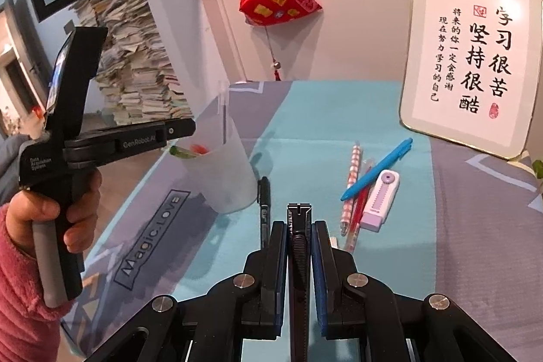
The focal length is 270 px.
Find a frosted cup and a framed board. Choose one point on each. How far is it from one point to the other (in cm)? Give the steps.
Frosted cup: at (222, 173), depth ≈ 27.2 cm
Framed board: at (477, 27), depth ≈ 25.5 cm
Gap across the image ≈ 36.1 cm
Depth gap = 27.2 - 25.5 = 1.7 cm
Straight-line distance = √(gap across the image² + depth gap²) = √(36.1² + 1.7²) = 36.1 cm
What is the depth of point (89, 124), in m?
2.069
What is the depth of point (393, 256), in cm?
23.2
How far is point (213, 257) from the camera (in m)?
0.267
